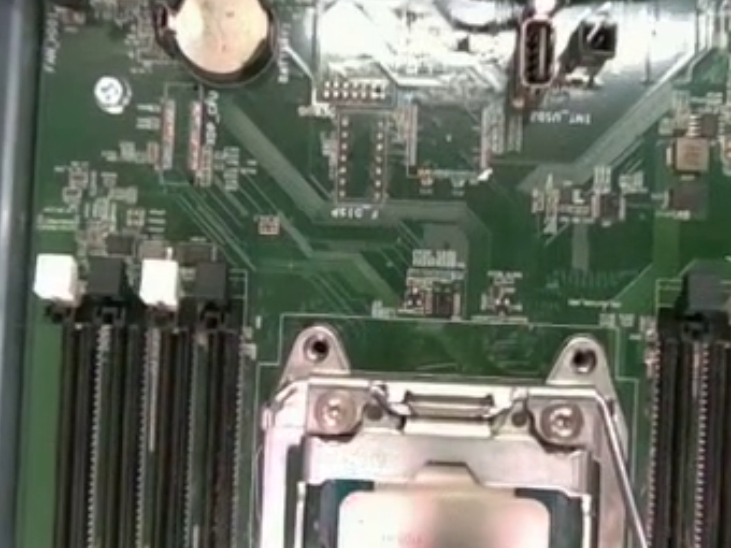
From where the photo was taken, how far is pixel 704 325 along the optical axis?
0.171 m

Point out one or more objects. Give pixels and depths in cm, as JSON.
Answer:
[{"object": "thin lever", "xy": [641, 544], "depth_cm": 17.5}]

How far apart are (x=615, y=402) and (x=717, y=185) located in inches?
2.02

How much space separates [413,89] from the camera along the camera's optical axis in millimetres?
183

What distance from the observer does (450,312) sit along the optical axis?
0.181m

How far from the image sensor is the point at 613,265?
7.08 inches

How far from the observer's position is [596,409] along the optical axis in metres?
0.175

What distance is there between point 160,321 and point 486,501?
0.076 metres

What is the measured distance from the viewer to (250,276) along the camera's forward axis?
183 millimetres

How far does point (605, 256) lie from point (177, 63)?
10.1cm

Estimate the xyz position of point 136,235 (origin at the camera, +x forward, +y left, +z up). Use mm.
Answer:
(185, 49, 8)

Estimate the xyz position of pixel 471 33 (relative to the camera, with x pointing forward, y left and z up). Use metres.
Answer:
(0.183, -0.023, 0.052)

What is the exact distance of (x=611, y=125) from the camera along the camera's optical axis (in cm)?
18.1

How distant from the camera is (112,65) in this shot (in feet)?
0.610

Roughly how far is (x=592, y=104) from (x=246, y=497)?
111 mm
